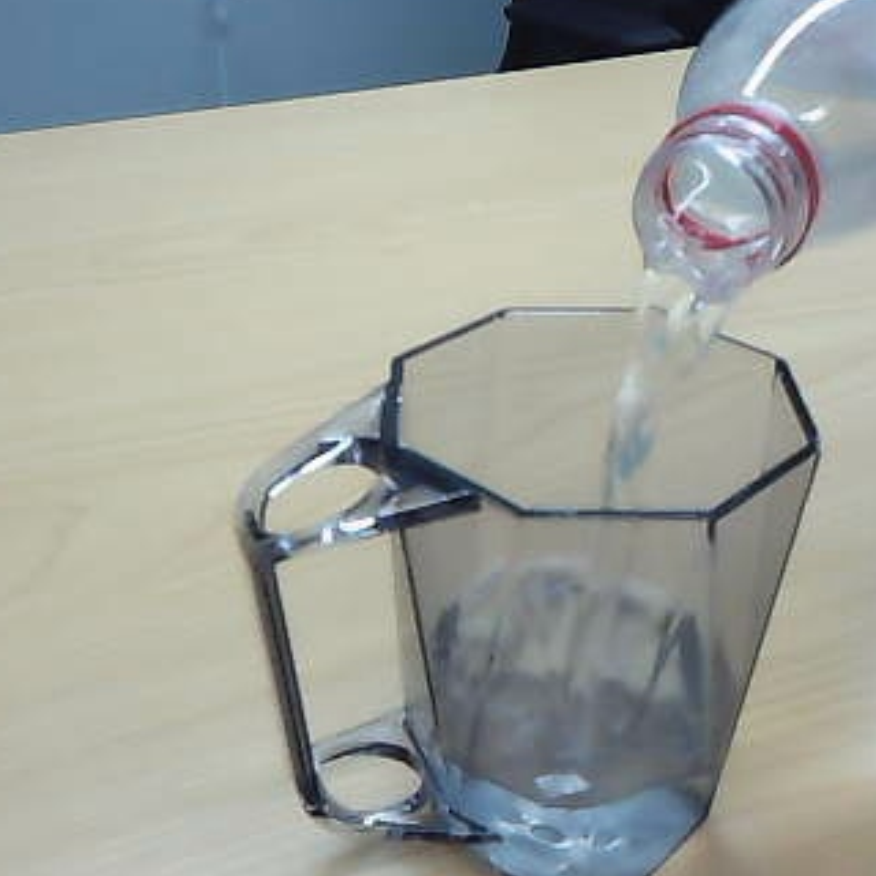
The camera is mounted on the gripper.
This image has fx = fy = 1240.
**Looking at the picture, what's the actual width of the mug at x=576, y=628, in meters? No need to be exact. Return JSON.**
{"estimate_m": 0.10}

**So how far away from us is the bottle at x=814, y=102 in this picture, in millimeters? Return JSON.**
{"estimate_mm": 228}

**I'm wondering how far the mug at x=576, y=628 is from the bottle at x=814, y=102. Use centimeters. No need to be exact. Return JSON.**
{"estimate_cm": 11}

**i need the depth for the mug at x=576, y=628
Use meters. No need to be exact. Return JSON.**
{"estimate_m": 0.22}

